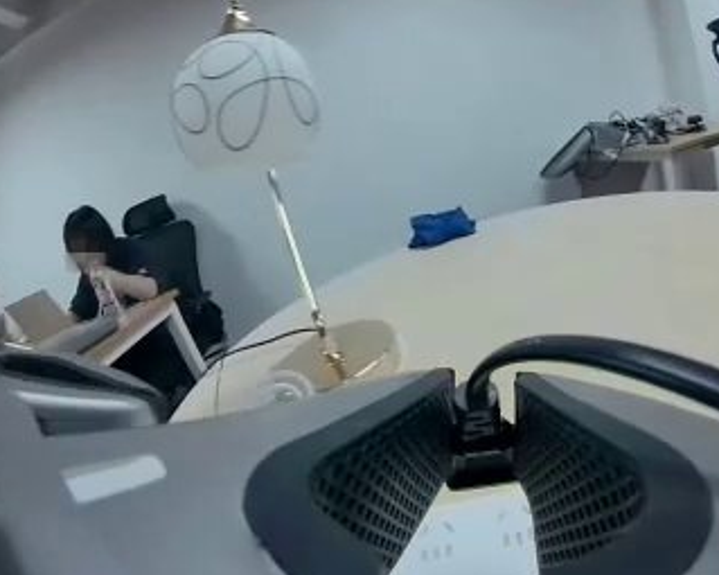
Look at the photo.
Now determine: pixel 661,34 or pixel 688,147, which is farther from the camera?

Pixel 661,34.

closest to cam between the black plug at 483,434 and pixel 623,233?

The black plug at 483,434.

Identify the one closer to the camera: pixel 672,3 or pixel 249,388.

Pixel 249,388.

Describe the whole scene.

A pale table with a curved edge holds a lamp with a white patterned shade and a crumpled blue item. Behind it, a person in dark clothes sits at a desk on the left, and another table on the right is cluttered with cables and devices. Grey and black gripper parts with a thick black cable fill the foreground.

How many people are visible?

One

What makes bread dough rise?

Yeast

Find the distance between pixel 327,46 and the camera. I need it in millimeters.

1640 mm.

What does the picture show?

A room with a lamp and a crumpled blue item on a pale round table, with someone seated at a desk behind it.

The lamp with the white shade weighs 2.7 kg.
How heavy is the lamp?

2.7 kg

